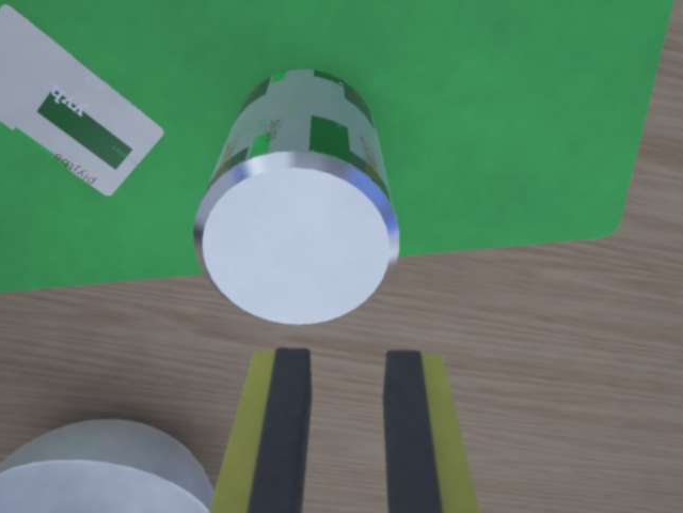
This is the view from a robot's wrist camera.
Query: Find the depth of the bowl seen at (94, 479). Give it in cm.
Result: About 43 centimeters from the camera.
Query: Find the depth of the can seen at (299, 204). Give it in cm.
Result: About 17 centimeters from the camera.
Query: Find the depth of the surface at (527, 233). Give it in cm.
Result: About 31 centimeters from the camera.
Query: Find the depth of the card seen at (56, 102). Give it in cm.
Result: About 26 centimeters from the camera.
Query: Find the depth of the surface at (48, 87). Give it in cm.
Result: About 26 centimeters from the camera.
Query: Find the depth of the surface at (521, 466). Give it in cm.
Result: About 45 centimeters from the camera.
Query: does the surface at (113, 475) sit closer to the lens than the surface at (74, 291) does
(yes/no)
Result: no
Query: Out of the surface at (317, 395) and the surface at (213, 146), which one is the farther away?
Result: It would be the surface at (317, 395).
